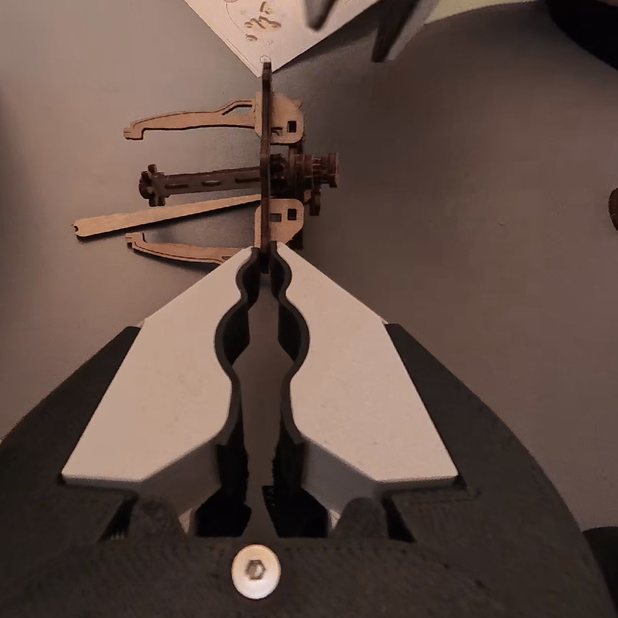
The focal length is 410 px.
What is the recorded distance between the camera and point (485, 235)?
0.239 m

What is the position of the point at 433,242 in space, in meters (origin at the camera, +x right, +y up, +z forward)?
(0.065, 0.037, 0.227)

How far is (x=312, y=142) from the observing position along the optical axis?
223mm

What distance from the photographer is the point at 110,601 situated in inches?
1.88

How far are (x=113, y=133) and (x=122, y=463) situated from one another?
0.592 ft

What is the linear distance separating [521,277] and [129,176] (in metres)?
0.212

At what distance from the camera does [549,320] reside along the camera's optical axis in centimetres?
23.4

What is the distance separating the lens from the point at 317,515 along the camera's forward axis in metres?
0.170

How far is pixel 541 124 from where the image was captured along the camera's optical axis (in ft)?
0.918

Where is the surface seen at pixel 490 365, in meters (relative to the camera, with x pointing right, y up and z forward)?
(0.087, -0.027, 0.215)

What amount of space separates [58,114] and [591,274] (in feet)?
0.981

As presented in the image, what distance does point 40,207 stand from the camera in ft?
0.556

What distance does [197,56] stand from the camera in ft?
0.712

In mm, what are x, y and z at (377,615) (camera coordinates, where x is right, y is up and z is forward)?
(7, -34, 50)

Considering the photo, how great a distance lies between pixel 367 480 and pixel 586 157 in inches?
11.86

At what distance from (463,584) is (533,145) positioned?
28.5cm

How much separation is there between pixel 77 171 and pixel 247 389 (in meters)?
0.128

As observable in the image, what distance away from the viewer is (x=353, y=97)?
9.50 inches
